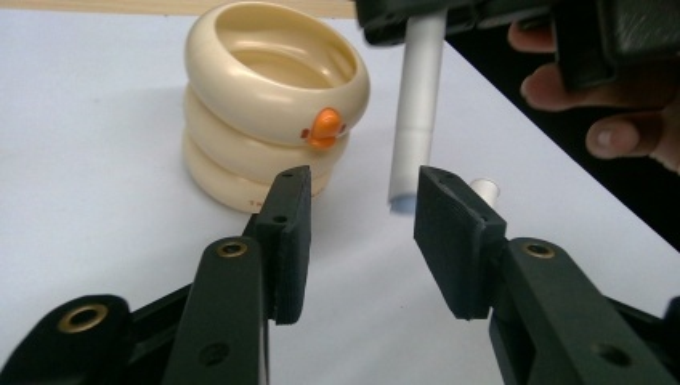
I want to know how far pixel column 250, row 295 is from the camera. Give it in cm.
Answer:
Roughly 6.2 cm from the viewpoint.
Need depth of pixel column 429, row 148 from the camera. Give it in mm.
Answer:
About 120 mm from the camera.
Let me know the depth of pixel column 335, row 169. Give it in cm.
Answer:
About 28.2 cm from the camera.
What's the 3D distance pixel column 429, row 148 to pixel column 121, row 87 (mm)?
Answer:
About 243 mm apart.
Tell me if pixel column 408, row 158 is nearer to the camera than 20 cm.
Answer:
yes
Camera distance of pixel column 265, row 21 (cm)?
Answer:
Around 21.0 cm.
